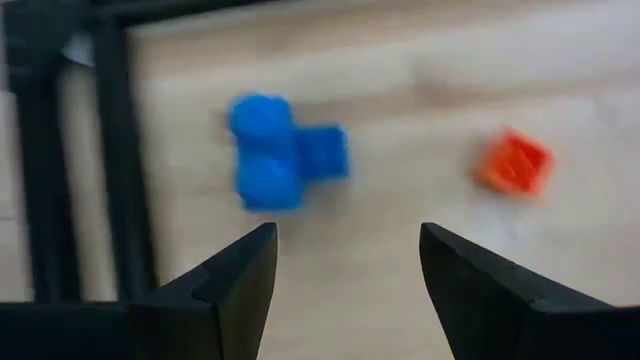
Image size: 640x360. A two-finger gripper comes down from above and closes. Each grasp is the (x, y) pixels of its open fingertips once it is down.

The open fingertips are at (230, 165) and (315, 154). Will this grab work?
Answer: Yes

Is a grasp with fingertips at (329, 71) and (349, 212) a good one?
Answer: No

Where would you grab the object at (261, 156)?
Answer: [[228, 163], [317, 154]]

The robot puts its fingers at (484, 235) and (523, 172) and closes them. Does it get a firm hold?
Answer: No

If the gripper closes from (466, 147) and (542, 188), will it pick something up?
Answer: Yes

